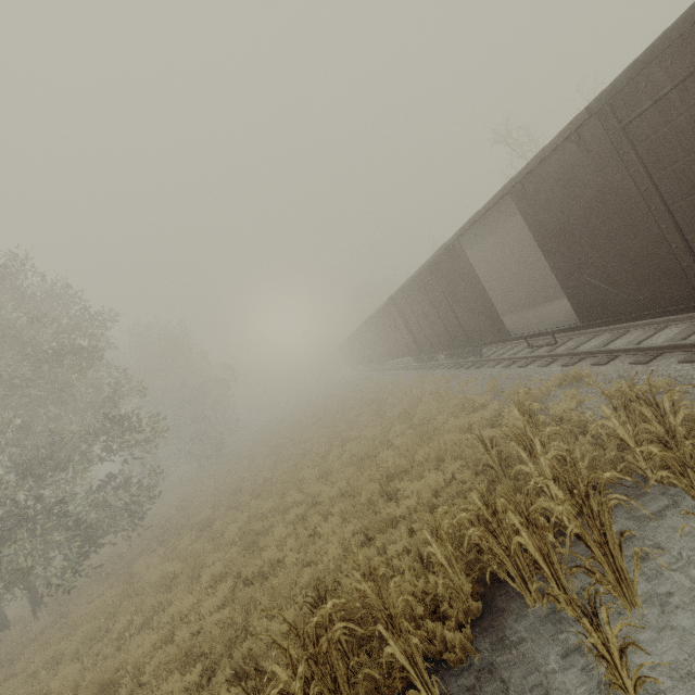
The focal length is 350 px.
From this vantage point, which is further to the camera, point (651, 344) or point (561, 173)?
point (651, 344)

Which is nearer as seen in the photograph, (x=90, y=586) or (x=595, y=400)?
(x=595, y=400)

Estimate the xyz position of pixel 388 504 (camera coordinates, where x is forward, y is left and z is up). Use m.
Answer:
(8.20, -0.96, -3.70)

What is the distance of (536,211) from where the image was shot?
24.2 ft

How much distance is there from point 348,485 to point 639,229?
30.0 ft

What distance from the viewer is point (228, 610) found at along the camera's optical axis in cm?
709

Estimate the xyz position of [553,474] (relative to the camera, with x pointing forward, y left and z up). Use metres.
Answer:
(4.86, -2.88, -1.77)

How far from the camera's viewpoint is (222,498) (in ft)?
55.9

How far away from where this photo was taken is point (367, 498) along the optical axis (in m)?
8.68

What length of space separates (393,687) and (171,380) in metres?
33.2

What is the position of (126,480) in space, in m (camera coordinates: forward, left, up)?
(16.09, 10.23, -6.16)

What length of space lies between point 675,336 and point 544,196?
434cm

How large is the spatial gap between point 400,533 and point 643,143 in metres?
7.55

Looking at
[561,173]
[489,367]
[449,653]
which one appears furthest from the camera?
[489,367]

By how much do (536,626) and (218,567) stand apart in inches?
300

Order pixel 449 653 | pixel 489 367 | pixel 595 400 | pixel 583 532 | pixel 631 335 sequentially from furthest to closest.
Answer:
pixel 489 367 → pixel 631 335 → pixel 595 400 → pixel 449 653 → pixel 583 532

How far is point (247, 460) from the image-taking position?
2425 cm

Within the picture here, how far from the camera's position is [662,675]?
3.21m

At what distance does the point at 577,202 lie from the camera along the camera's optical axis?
6.46 m

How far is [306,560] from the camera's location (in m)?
7.64

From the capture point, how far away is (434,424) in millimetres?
11617

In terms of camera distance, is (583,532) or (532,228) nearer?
(583,532)

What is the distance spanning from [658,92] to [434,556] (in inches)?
289
